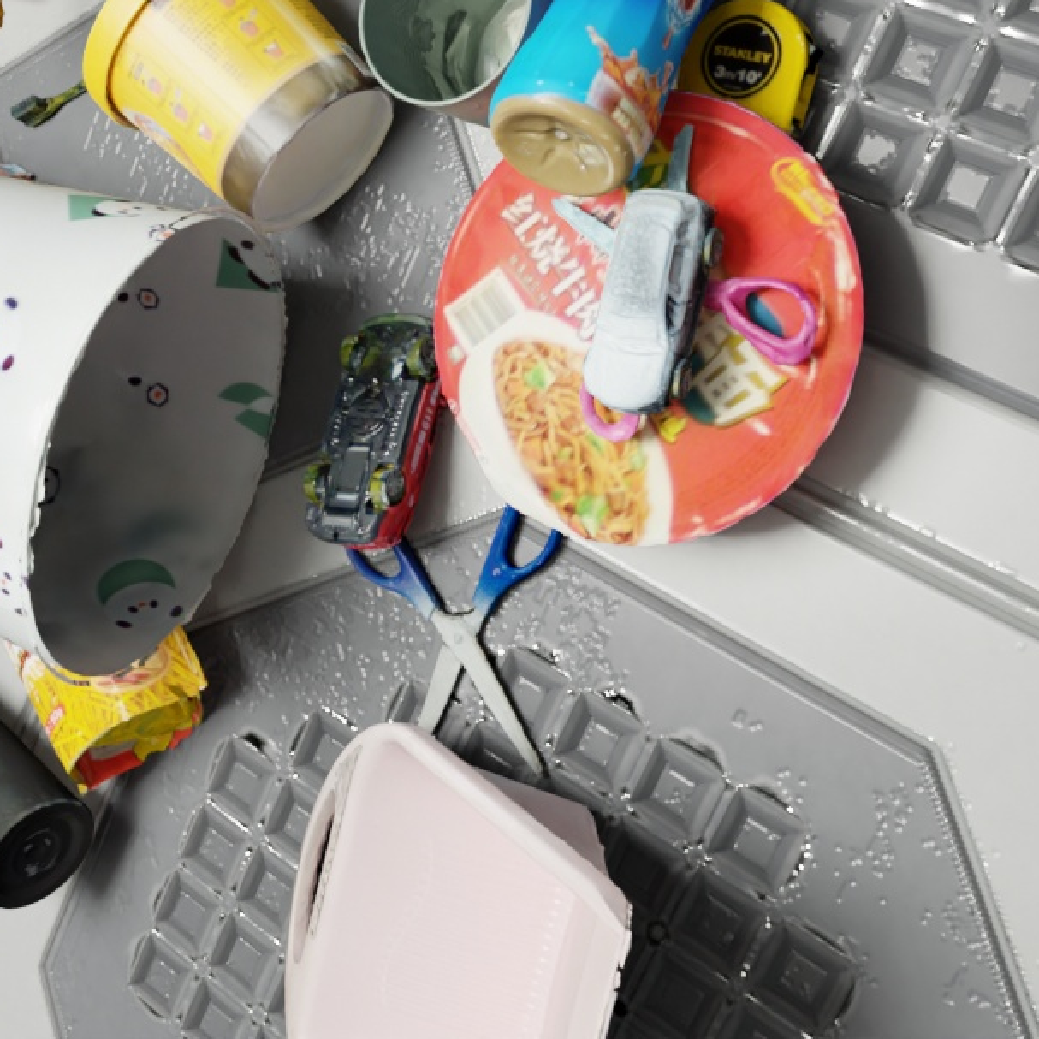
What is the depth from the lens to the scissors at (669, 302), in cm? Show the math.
Edge pixels: (676, 134), (806, 361)
Actual size parallel to the image plane ≈ 10.6 cm
Size in the image = sqrt((806 - 676)^2 + (361 - 134)^2) = 262 px
Focal length ≈ 1570 px
Distance = focal length * actual size / size in the image = 1570 * 10.6 / 262 = 63.5 cm
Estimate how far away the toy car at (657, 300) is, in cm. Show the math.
Edge pixels: (674, 190), (625, 412)
Actual size parallel to the image plane ≈ 8.9 cm
Size in the image = sqrt((674 - 625)^2 + (412 - 190)^2) = 227 px
Distance = focal length * actual size / size in the image = 1570 * 8.9 / 227 = 61.6 cm
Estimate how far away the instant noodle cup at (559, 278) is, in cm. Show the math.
Edge pixels: (673, 94), (673, 542)
Actual size parallel to the image plane ≈ 19.6 cm
Size in the image = 542 - 94 = 448 px
Distance = focal length * actual size / size in the image = 1570 * 19.6 / 448 = 68.7 cm
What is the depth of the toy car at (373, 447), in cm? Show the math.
Edge pixels: (409, 314), (346, 549)
Actual size parallel to the image plane ≈ 11.8 cm
Size in the image = sqrt((409 - 346)^2 + (549 - 314)^2) = 243 px
Distance = focal length * actual size / size in the image = 1570 * 11.8 / 243 = 76.2 cm
